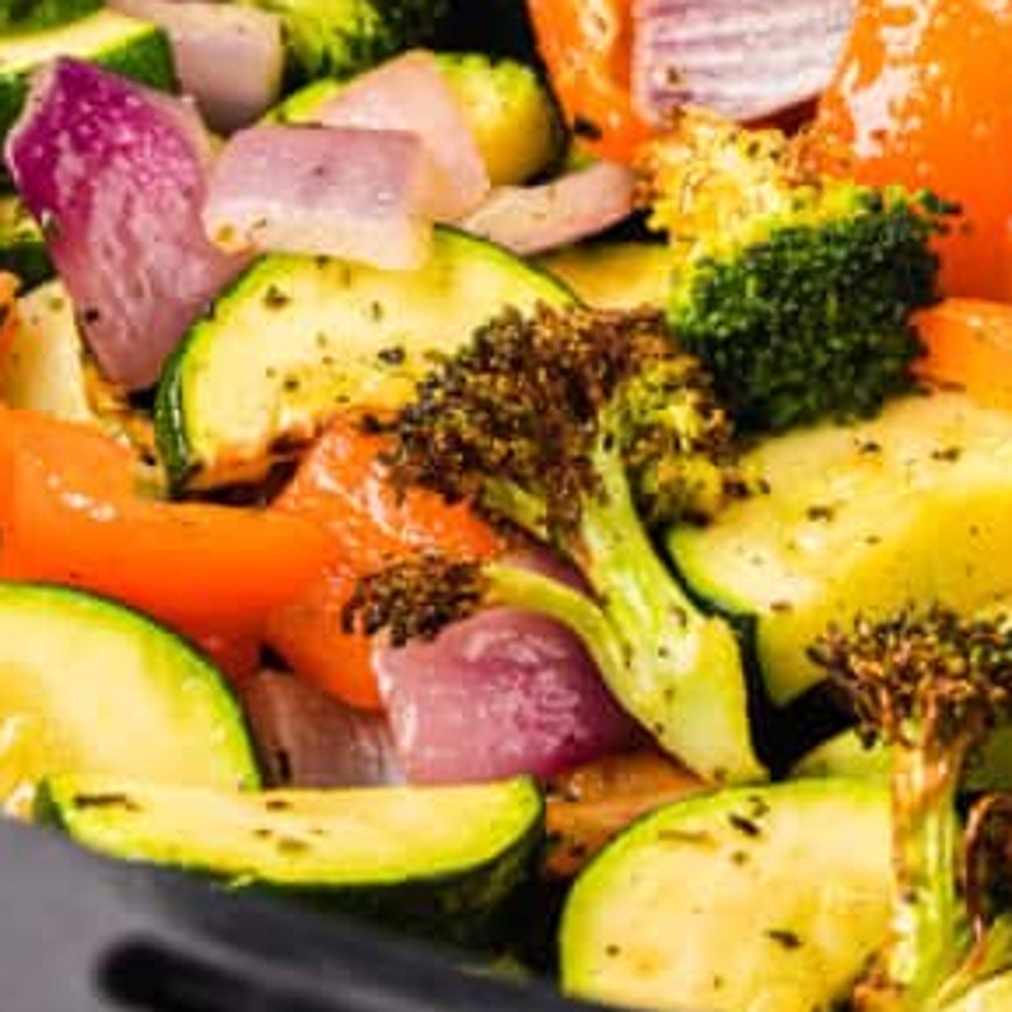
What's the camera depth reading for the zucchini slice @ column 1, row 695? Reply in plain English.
From the viewpoint of this photo, the zucchini slice @ column 1, row 695 is 54.4 centimeters away.
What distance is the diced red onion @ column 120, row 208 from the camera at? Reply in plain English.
From where the picture was taken, the diced red onion @ column 120, row 208 is about 61.8 centimeters away.
